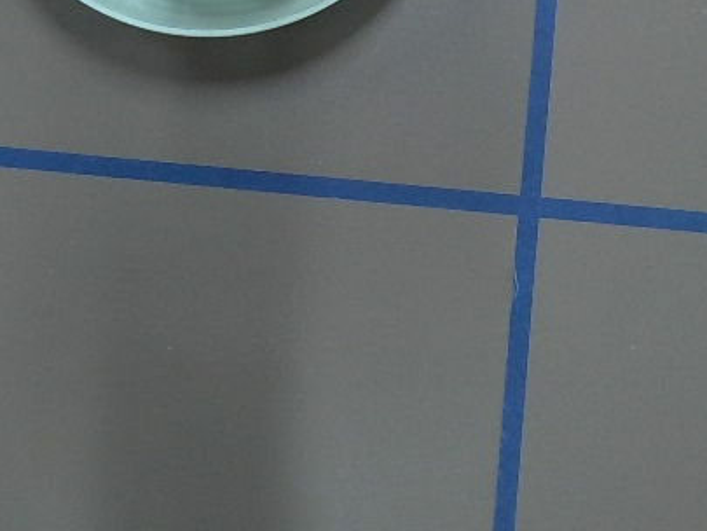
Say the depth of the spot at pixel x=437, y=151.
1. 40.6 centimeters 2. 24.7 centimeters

1.

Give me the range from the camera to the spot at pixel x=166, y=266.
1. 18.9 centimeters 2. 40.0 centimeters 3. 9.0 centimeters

2.

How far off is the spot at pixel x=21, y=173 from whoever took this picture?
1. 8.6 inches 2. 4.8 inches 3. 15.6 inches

3.

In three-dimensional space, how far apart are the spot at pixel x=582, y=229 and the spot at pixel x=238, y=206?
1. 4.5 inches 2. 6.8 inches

2.

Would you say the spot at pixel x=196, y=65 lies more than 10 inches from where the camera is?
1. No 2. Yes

2.

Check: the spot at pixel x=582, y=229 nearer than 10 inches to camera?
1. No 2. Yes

1.

